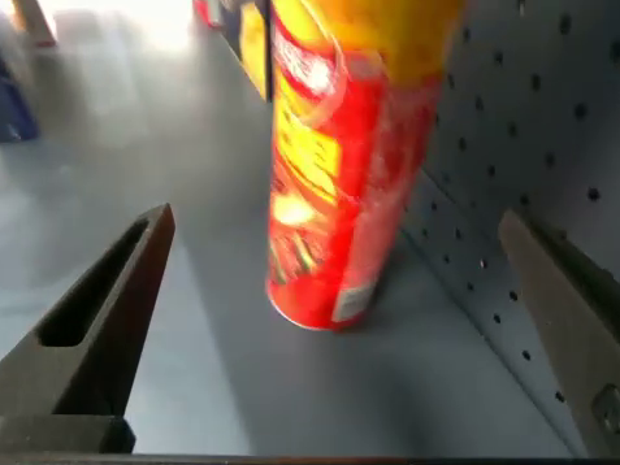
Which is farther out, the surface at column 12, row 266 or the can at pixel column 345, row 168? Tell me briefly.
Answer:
Probably the surface at column 12, row 266.
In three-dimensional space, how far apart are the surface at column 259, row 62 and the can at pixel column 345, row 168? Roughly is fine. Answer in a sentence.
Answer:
The distance is about 28 cm.
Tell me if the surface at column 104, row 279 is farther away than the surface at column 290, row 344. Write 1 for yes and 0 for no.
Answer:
0
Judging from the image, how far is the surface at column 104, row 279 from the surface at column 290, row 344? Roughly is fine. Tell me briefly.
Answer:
~16 cm
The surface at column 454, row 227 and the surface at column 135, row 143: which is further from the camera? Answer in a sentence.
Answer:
It would be the surface at column 135, row 143.
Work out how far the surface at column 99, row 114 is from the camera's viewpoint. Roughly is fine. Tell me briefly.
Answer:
Around 38 cm.
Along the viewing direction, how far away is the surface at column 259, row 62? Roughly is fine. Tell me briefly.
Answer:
Looks like 40 cm.
